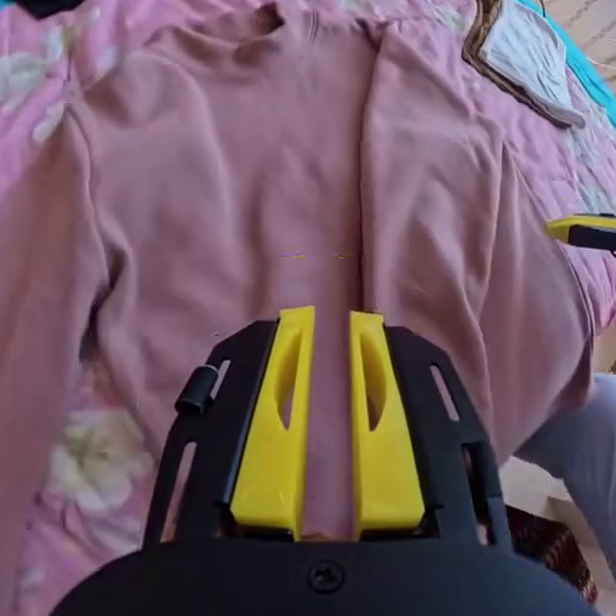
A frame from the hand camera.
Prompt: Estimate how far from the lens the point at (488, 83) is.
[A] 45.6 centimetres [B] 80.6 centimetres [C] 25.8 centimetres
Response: [A]

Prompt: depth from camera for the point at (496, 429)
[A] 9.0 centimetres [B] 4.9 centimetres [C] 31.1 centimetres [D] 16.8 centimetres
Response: [C]

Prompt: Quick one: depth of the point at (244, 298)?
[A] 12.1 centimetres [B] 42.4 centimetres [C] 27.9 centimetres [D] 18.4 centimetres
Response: [C]

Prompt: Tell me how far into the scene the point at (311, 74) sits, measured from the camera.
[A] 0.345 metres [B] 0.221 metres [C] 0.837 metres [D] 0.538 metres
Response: [A]

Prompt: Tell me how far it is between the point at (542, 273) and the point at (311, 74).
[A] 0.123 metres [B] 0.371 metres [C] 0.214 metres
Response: [B]

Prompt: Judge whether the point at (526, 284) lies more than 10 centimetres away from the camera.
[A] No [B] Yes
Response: [B]

